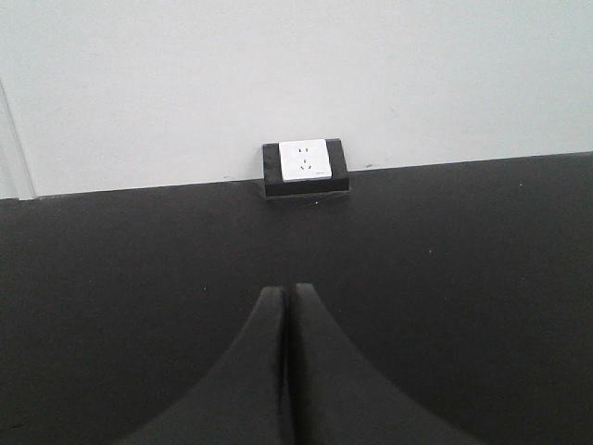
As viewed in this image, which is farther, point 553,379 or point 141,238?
point 141,238

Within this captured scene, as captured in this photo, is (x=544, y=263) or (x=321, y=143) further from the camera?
(x=321, y=143)

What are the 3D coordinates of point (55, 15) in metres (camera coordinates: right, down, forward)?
(-0.363, -0.292, 0.723)

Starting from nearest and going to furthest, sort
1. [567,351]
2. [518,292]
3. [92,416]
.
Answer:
[92,416] < [567,351] < [518,292]

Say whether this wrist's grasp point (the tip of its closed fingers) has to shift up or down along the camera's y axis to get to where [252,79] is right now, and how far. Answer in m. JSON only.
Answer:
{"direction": "up", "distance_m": 0.241}

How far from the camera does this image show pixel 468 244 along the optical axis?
61.1 centimetres

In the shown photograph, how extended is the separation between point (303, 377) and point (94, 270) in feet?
1.932

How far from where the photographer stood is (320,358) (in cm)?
8.1

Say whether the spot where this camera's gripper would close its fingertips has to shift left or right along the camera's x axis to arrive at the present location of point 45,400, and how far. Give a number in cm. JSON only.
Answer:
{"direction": "left", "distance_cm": 21.7}

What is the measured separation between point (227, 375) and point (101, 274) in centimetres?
57.2

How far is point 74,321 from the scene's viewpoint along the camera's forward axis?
20.22 inches

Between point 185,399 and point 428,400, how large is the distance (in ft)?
1.222

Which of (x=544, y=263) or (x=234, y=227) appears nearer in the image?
(x=544, y=263)

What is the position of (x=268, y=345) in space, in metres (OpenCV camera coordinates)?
(-0.003, 0.027, 0.086)

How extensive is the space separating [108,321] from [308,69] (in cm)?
51.3

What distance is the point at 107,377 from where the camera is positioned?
1.423 ft

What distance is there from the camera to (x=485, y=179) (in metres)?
0.803

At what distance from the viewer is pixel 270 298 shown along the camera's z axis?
0.361 ft

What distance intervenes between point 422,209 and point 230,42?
1.359 ft

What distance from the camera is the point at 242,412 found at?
0.213ft

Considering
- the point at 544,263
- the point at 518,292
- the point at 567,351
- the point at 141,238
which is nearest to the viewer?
the point at 567,351

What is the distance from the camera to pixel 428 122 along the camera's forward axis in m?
0.847

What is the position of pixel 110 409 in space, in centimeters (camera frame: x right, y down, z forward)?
(-15.3, 18.1, 40.1)

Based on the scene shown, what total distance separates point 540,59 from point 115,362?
2.692ft

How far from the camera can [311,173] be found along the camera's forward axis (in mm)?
786

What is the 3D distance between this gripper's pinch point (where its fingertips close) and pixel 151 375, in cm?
36.4

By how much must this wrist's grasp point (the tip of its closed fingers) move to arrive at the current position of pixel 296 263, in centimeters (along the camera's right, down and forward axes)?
(1.2, 5.1, 47.1)
